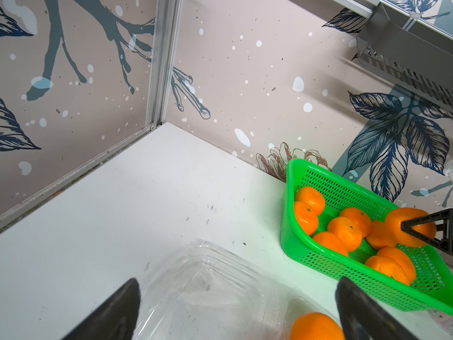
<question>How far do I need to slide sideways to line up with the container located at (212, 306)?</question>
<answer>Left by 3.5 cm.</answer>
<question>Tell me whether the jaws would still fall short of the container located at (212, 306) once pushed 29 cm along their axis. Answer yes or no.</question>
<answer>No.</answer>
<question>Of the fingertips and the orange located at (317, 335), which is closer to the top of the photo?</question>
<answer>The fingertips.</answer>
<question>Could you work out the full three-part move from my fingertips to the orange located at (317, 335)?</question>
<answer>Right by 10.5 cm / down by 20.2 cm / forward by 7.8 cm.</answer>
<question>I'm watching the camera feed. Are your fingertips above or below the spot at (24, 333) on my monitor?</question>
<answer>Above.</answer>
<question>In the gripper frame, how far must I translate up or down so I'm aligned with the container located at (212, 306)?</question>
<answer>Down by 21.3 cm.</answer>
